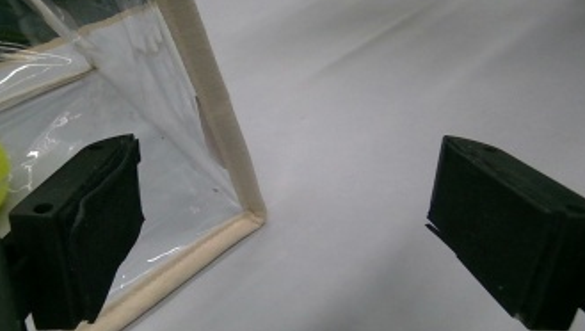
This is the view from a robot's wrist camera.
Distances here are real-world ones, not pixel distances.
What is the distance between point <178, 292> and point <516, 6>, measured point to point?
12.9 inches
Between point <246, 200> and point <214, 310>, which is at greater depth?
Point <246, 200>
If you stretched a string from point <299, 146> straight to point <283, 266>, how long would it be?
3.0 inches
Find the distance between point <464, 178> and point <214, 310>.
4.1 inches
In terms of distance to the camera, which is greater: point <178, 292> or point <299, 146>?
Point <299, 146>
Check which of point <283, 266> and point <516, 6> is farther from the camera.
Point <516, 6>
